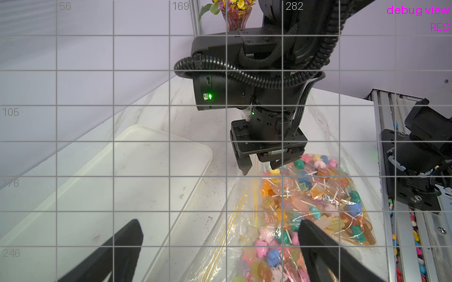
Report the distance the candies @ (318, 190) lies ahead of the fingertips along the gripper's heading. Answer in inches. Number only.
6.9
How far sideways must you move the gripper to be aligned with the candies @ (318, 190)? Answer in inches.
right by 7.5
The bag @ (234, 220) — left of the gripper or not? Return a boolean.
False
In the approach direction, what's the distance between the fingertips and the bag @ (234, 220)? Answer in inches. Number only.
5.2
